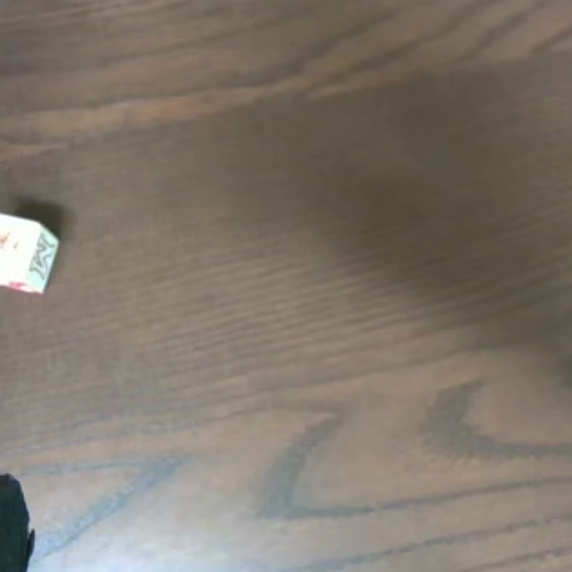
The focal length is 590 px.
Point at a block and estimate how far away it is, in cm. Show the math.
Location: (10, 259)
Edges: (1, 285), (21, 219)
Apparent size = sqrt((21 - 1)**2 + (285 - 219)**2) = 69 px
Actual size ~ 3.4 cm
Depth = focal length * actual size / apparent size = 590 * 3.4 / 69 = 29.1 cm
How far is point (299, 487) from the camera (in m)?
0.300
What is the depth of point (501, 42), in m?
0.361
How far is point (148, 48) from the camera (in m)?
0.343
